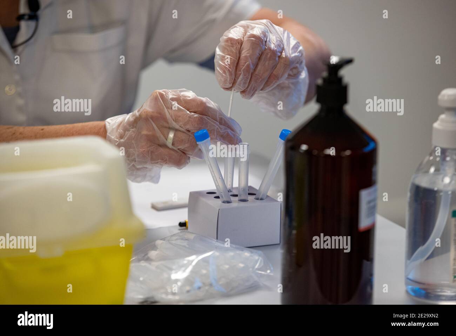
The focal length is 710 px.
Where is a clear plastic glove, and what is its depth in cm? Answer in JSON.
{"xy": [158, 127], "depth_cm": 95.0}
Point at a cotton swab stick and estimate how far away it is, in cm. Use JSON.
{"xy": [229, 159], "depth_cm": 91.3}
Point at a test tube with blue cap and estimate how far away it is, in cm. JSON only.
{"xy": [212, 165], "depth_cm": 85.7}
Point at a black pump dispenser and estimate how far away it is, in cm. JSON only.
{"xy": [329, 203], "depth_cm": 65.3}
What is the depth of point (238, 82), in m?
0.96
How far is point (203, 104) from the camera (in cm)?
92.9
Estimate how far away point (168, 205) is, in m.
1.01
